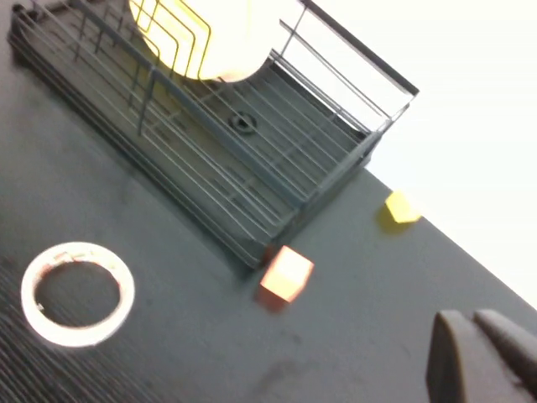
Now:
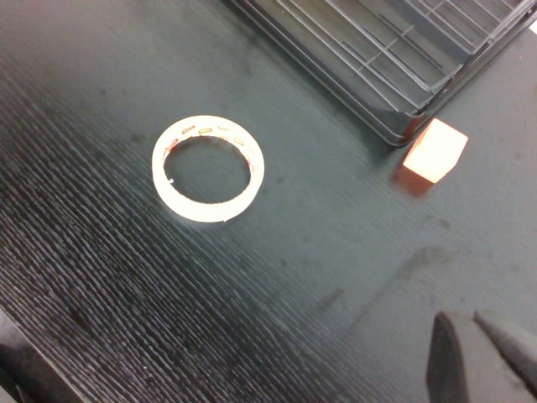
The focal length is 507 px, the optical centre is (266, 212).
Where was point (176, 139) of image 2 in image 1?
[48, 264]
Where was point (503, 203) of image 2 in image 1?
[344, 318]
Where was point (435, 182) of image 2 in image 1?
[288, 300]
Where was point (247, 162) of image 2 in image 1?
[118, 285]
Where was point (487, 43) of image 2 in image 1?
[318, 191]
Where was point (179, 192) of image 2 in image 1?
[48, 318]
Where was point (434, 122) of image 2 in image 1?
[284, 250]
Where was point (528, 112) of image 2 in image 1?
[363, 238]
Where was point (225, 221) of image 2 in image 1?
[93, 344]
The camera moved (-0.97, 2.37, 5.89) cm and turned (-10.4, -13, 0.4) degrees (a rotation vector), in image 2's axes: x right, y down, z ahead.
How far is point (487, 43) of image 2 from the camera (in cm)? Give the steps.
In image 1: (318, 191)
Lens distortion: small
Corrected for the turn = (318, 191) rotated by (10.4, 13, -0.4) degrees = (442, 92)
Shift in y = 92 - 43 = 49 px
Pixels from centre = 92 - 212 = -120 px
Depth = (focal length × move down - pixels from centre × move ahead) / shift = (507 × 2.37 - (-120) × 5.89) / 49 = (1201.59 - (-706.8)) / 49 = 1908.39 / 49 = 38.9 cm
